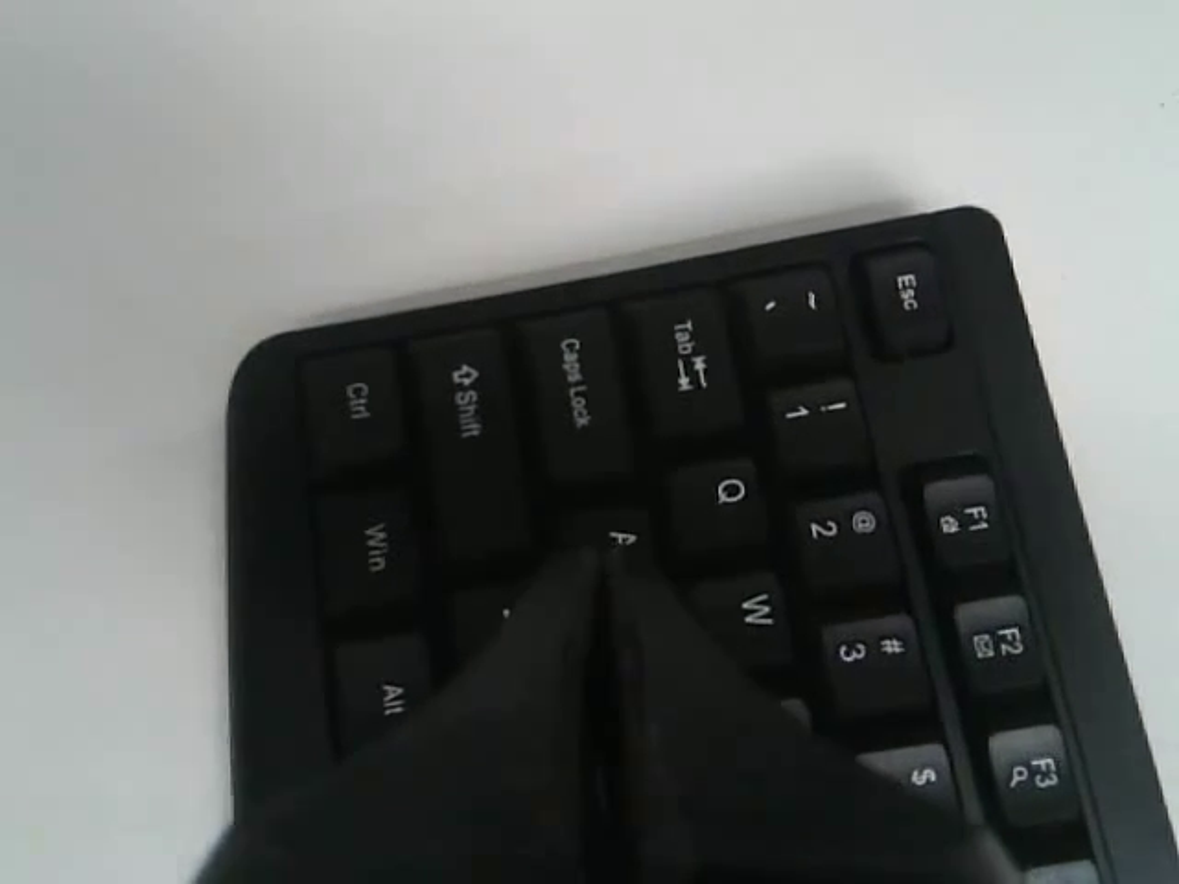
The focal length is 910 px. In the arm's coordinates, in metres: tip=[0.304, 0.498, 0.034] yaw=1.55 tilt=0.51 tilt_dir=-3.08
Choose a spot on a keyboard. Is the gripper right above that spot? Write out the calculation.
Keyboard: pixel (813, 418)
Going straight down, the gripper lands at: (601, 630)
Gap right in the picture ~ 0.033 m
Gap up in the picture ~ 0.036 m
Picture right, in the arm's axes = (cos(yaw), sin(yaw)) = (cos(1.55), sin(1.55)) = (0.021, 1.000)
Picture up, in the arm's axes = (-sin(yaw), cos(yaw)) = (-1.000, 0.021)
Move = gap right * picture right + gap up * picture up = 0.033 * (0.021, 1.000) + 0.036 * (-1.000, 0.021) = (-0.035, 0.034) m
New position = tip + move = (0.304, 0.498) + (-0.035, 0.034) = (0.269, 0.532) m
Length of the move = sqrt((-0.035)**2 + 0.034**2) = 0.049 m
Lined up (within 0.02 m)? 0.049 >= 0.02, so no
